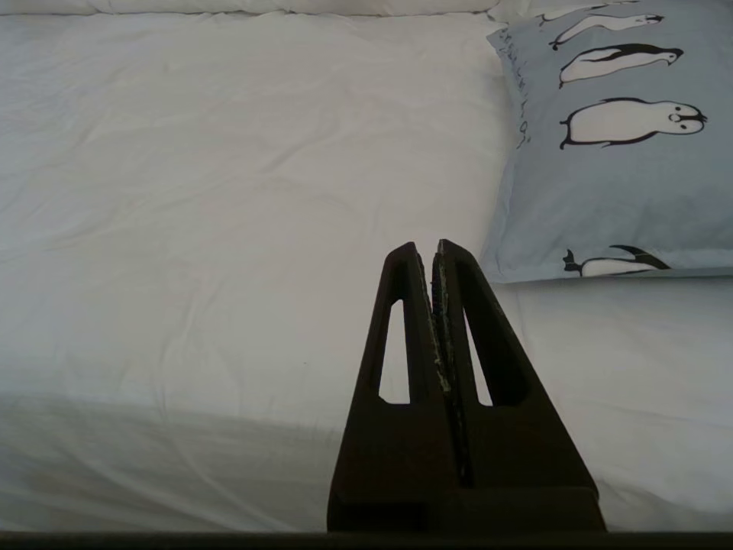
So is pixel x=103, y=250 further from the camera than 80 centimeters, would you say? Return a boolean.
False
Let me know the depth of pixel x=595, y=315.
Roughly 43.0 centimeters
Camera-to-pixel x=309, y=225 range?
Roughly 53.9 centimeters
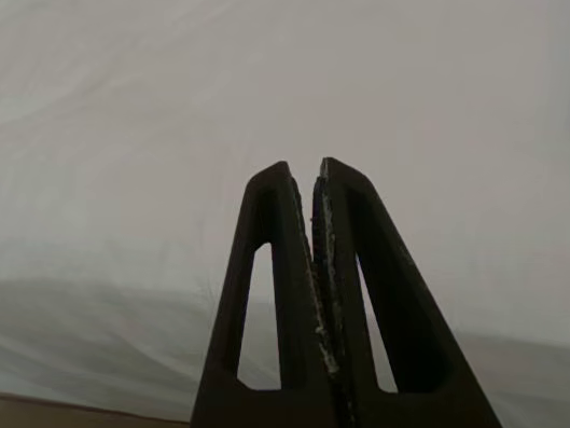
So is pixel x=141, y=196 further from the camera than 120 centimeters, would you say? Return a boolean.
False
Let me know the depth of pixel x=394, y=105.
Roughly 54.1 centimeters
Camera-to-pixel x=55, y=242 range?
Roughly 56.0 centimeters
